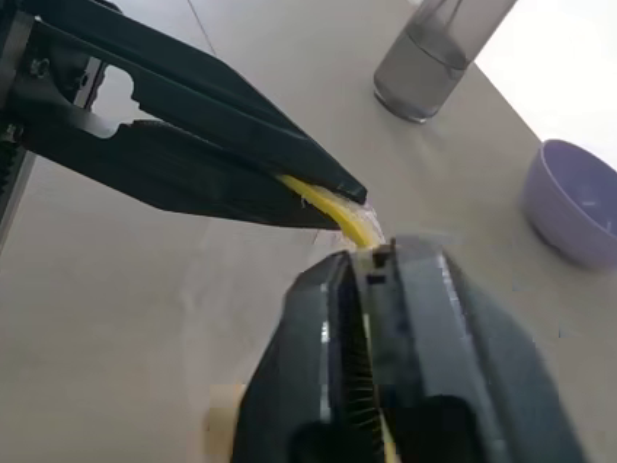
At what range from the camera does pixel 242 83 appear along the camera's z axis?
118mm

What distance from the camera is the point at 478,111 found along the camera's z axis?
648mm

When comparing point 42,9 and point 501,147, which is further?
point 501,147

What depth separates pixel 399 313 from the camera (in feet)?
0.232

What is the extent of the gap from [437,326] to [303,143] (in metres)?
0.066

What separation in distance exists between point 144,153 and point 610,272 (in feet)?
1.679

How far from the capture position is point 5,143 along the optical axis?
12.3cm

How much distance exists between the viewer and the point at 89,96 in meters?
0.132

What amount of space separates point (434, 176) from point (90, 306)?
1.120ft

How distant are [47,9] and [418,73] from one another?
474 millimetres

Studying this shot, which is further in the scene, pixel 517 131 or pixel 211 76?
pixel 517 131

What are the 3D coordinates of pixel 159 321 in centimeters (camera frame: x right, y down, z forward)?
(-7.5, 4.5, 29.0)

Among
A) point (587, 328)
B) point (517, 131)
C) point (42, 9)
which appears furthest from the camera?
point (517, 131)

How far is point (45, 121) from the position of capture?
12.0 cm

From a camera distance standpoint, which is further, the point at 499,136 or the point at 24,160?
the point at 499,136

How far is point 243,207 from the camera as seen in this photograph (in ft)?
0.420

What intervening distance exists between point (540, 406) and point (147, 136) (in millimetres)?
93

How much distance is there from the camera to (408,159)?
1.728 ft

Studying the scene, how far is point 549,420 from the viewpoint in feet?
0.202

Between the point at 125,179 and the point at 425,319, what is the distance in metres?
0.081

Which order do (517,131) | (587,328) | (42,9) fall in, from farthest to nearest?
(517,131), (587,328), (42,9)

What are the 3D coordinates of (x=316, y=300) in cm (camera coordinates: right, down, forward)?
(0.1, 0.9, 7.7)

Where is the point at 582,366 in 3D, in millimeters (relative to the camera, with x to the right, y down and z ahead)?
(208, 102, 431)
